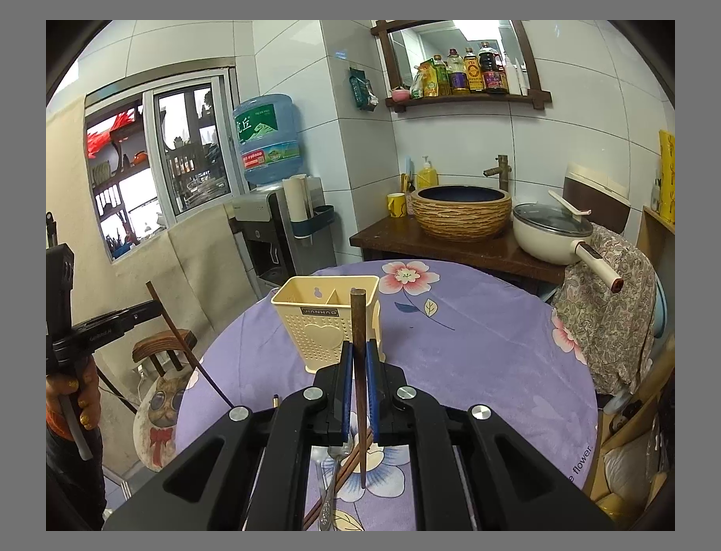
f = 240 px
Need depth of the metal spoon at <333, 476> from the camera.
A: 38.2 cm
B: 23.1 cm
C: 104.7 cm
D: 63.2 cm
B
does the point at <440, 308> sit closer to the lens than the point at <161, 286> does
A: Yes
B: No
A
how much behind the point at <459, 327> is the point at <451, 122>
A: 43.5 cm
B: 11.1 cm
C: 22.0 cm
A
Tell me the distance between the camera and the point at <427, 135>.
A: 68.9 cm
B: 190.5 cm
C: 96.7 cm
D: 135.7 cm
C
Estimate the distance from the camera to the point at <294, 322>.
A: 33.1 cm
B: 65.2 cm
A
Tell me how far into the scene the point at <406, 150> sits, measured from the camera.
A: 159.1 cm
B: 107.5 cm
B
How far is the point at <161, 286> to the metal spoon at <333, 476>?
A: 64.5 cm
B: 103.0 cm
B
